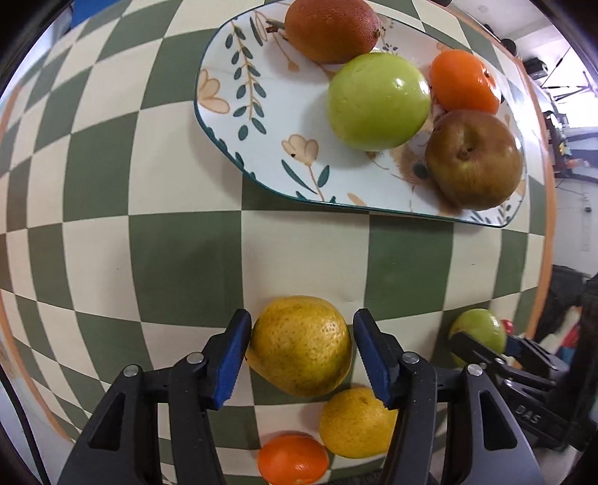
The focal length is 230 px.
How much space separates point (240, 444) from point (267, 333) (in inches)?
6.70

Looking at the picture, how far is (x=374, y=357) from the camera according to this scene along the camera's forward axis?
0.079 m

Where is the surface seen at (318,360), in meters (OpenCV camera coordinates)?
(0.007, 0.046, 0.091)

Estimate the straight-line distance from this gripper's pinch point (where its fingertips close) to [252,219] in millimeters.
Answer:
62

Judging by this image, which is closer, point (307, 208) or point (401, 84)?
point (401, 84)

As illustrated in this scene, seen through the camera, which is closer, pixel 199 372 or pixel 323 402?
pixel 199 372

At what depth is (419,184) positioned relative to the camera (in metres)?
0.130

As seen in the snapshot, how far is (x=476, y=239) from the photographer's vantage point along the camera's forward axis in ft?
0.528

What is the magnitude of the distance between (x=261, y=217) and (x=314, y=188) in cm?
3.8

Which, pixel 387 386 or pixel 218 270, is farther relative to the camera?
pixel 218 270

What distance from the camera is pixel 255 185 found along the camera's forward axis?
129 millimetres

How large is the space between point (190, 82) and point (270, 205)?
4.21 inches

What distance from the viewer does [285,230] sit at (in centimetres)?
13.5

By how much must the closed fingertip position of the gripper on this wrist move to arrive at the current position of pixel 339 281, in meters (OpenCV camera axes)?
(0.025, -0.016, 0.016)

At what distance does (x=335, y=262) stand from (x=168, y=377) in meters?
0.113

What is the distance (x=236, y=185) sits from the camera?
12.7cm

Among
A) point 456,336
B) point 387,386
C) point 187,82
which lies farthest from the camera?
point 456,336

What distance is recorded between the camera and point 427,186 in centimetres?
13.1

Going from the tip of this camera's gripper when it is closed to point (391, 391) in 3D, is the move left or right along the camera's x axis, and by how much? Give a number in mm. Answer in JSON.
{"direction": "right", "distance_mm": 30}

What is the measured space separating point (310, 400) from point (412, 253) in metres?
0.141

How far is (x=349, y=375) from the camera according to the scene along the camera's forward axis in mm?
161

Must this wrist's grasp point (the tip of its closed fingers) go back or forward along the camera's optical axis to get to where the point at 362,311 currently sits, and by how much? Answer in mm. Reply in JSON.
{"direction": "back", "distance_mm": 20}

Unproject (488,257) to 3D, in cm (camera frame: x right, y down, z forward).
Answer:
(18.1, 0.4, 16.7)

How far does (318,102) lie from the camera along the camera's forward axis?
11.8 cm

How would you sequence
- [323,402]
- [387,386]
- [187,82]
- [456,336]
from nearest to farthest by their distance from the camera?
1. [387,386]
2. [187,82]
3. [456,336]
4. [323,402]

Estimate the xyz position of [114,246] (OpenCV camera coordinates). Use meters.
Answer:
(-0.128, -0.005, 0.119)

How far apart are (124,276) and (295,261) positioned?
12.0 centimetres
